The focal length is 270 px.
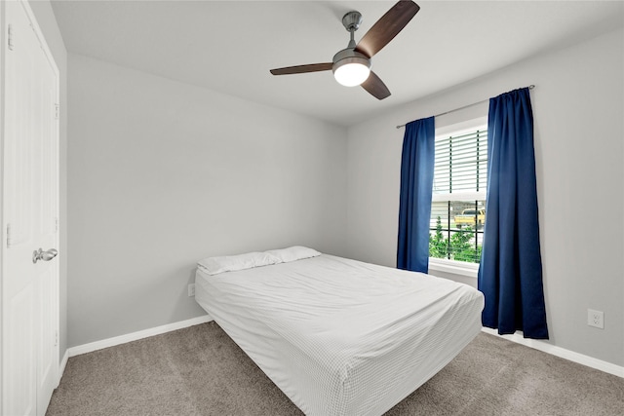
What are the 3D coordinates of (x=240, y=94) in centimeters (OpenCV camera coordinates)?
(-80, -128, 301)

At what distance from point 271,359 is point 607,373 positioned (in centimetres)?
242

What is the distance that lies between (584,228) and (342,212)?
2625mm

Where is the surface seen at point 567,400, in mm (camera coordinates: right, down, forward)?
(1586, 1197, 1671)

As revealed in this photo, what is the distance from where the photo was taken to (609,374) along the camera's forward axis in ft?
6.34

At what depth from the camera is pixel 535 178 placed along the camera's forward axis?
229 centimetres

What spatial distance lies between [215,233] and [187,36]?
182 centimetres

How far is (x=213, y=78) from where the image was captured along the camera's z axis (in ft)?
8.72

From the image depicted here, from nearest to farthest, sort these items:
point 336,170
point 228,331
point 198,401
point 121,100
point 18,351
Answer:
point 18,351, point 198,401, point 228,331, point 121,100, point 336,170

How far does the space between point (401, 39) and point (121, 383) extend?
3.16m

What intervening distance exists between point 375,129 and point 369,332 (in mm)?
3004

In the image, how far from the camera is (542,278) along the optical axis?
2.28m

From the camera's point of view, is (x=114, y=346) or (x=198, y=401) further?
(x=114, y=346)

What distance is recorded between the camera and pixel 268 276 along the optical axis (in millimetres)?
2445

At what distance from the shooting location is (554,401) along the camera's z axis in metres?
1.66

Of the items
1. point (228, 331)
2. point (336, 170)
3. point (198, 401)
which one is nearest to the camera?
point (198, 401)

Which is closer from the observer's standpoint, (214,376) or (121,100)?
(214,376)

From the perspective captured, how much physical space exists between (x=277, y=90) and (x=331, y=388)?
9.02 ft

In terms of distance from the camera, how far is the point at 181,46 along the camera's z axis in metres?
2.15

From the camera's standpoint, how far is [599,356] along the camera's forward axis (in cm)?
201

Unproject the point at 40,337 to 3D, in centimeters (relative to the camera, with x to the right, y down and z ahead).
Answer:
(-146, 70, 145)

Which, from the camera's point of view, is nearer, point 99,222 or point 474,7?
point 474,7

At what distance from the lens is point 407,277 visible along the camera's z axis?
7.68ft
